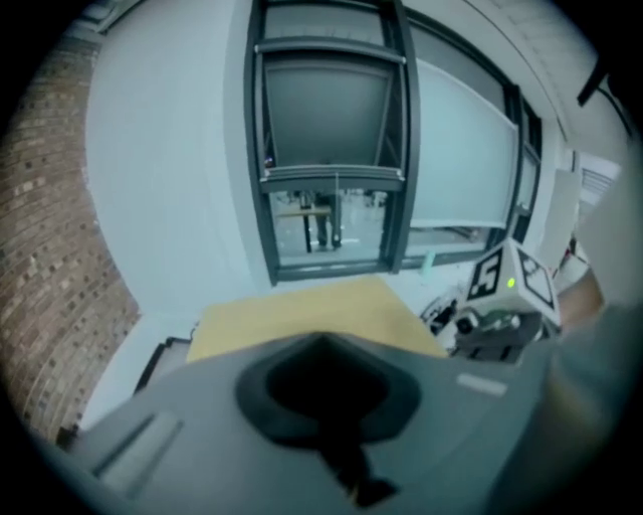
I'm trying to tell which is farther from the camera, the spot at (327, 312) or the spot at (318, 291). -> The more distant is the spot at (318, 291).
which is deeper the spot at (221, 295) or the spot at (373, 160) -> Probably the spot at (373, 160).
What is the depth value of the spot at (223, 177)? Give it in inches. -> 18.6 inches or so.
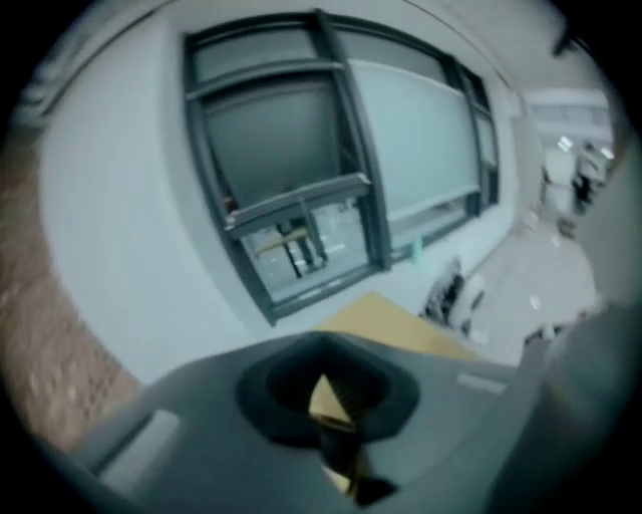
I'm trying to tell which is farther from the camera, the spot at (234, 247) or the spot at (195, 191). -> The more distant is the spot at (234, 247).
which is deeper the spot at (380, 233) or the spot at (379, 317) -> Probably the spot at (380, 233).
What is the depth value of the spot at (386, 213)? Give it in inches. -> 35.8 inches or so.
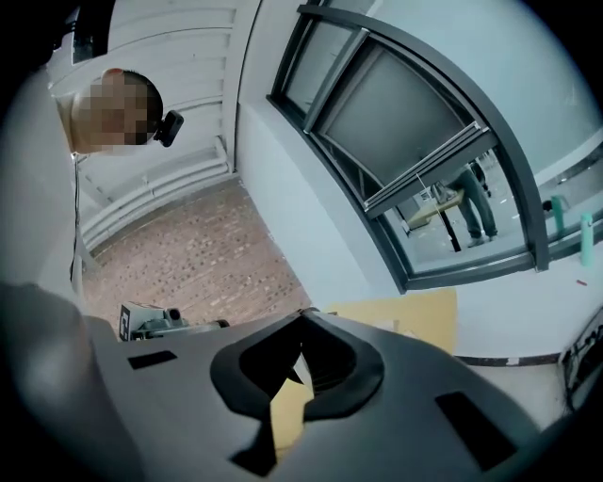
I'm trying to tell which is farther from the camera, the spot at (221, 260) or the spot at (306, 235). -> The more distant is the spot at (221, 260).
which is deeper the spot at (229, 171) or the spot at (344, 136) -> Probably the spot at (229, 171).
What is the depth value of the spot at (311, 223)? Give it in inches. -> 41.2 inches or so.
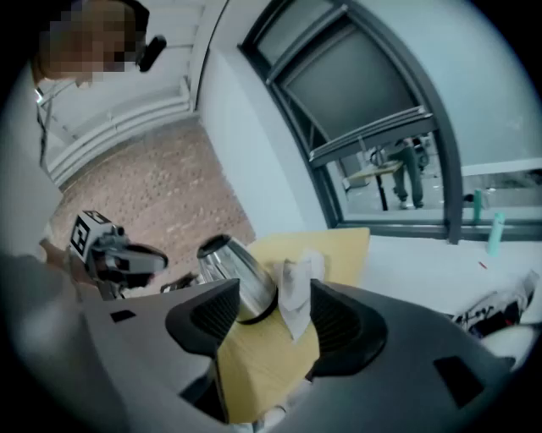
I'm trying to tell which is farther from the camera, the spot at (344, 178) or the spot at (334, 246). -> The more distant is the spot at (344, 178).
which is deeper the spot at (203, 112) or the spot at (222, 123) -> Probably the spot at (203, 112).
What is the depth value of the spot at (345, 265)? Give it in inches. -> 12.1 inches or so.
